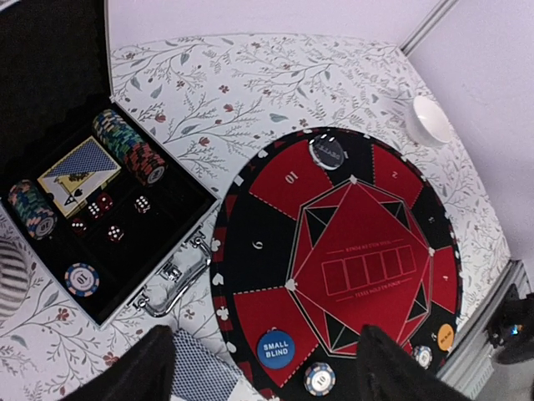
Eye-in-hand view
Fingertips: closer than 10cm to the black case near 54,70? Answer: No.
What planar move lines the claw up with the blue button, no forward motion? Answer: Right 1.4cm / down 21.0cm.
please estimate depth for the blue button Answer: 31.3cm.
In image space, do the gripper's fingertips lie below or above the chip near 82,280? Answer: Below.
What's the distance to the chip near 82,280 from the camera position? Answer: 25.6cm.
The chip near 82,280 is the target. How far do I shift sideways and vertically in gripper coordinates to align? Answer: Left 19.9cm / down 10.4cm.
